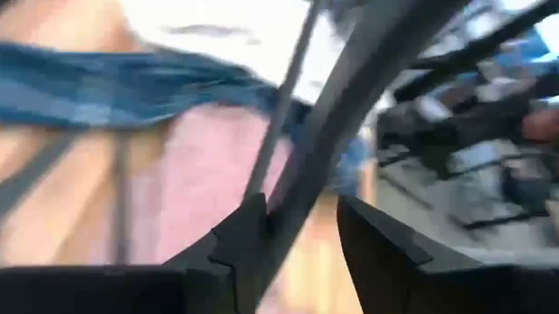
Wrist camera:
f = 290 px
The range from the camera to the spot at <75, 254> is 12 in.
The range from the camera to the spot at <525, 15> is 23 in.
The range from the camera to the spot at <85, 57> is 14 in.
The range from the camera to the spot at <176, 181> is 15 in.
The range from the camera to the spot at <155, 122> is 16 in.
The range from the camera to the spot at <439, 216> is 103 in.
